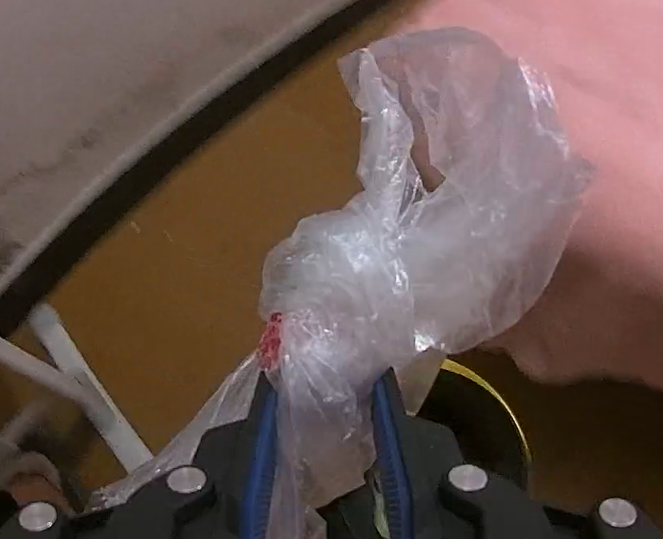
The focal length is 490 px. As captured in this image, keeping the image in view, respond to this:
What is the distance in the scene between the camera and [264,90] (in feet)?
3.498

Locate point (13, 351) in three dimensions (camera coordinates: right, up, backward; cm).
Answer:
(-43.9, -11.3, -57.0)

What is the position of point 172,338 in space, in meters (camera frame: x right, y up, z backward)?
(-0.274, -0.119, -0.814)

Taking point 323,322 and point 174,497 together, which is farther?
point 323,322

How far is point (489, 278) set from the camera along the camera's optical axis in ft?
0.426

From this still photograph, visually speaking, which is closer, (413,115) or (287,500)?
(287,500)

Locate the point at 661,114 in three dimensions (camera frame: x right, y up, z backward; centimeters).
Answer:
(31.7, 14.9, -37.7)

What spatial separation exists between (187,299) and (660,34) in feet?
2.728

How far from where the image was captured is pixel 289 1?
972 millimetres

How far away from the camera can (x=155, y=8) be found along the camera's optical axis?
759mm

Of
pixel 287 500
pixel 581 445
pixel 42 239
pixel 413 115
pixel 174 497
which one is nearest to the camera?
pixel 174 497

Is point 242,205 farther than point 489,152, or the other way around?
point 242,205

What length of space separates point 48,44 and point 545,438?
3.214 ft

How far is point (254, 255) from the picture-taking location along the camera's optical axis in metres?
0.871

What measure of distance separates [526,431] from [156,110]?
0.869 metres

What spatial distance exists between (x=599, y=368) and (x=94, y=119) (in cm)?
87.3

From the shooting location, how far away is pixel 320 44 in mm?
1110

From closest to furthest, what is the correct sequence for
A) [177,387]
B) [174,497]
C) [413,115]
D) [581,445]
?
[174,497], [413,115], [581,445], [177,387]

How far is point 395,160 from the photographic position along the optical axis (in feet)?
0.442

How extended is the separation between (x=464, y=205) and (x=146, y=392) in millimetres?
763

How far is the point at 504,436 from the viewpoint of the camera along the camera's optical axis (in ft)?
1.475

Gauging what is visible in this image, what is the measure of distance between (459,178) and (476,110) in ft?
0.071

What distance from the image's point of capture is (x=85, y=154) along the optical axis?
830mm
